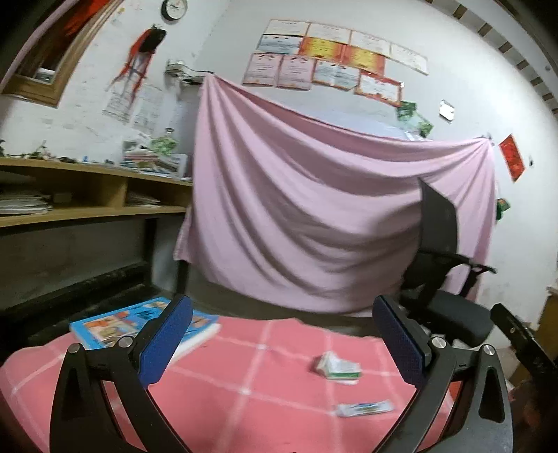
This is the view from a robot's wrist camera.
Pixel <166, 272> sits 47.6 in from the camera.
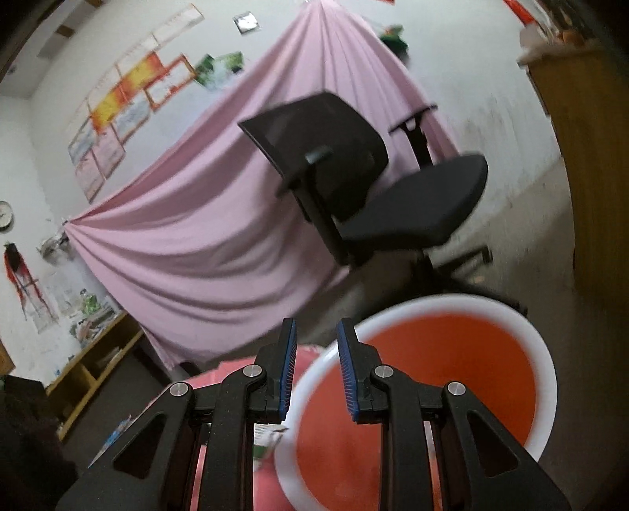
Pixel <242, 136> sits 34.1 in from the camera.
